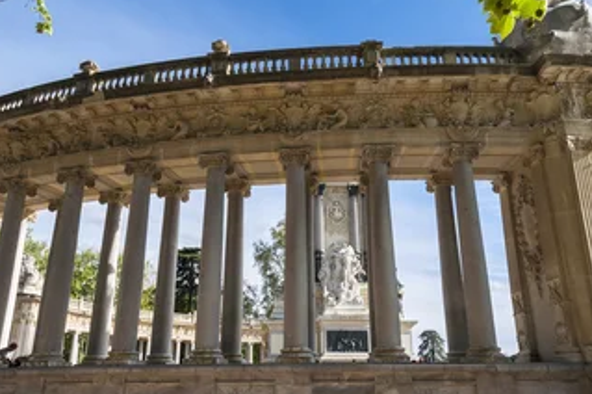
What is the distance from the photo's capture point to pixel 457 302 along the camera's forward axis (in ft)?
47.5

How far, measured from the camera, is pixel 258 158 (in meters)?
16.3

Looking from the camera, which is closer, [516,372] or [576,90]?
[516,372]

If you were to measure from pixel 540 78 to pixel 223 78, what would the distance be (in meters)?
9.72

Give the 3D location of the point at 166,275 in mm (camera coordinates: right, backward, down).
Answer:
(-4410, -16610, 2698)

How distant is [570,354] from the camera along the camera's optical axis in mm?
13127

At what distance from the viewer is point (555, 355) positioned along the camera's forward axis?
1370cm

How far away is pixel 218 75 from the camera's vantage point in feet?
52.1

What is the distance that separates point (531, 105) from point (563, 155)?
6.33 ft

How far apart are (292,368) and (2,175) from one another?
13099 millimetres

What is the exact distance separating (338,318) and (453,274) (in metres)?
6.49

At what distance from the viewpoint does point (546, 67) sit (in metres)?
14.9

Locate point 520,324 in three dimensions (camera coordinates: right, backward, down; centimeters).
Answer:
(746, -1625, 424)

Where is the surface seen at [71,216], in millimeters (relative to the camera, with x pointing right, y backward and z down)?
(-7490, -16367, 670)

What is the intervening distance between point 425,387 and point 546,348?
15.1ft

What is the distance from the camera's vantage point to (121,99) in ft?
53.2

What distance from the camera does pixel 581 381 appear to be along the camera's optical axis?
40.8 ft

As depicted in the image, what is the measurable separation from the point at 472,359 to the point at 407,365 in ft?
6.23

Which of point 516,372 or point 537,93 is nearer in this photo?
point 516,372

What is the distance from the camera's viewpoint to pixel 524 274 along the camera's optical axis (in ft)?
52.6

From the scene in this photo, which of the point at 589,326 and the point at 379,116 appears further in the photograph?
the point at 379,116
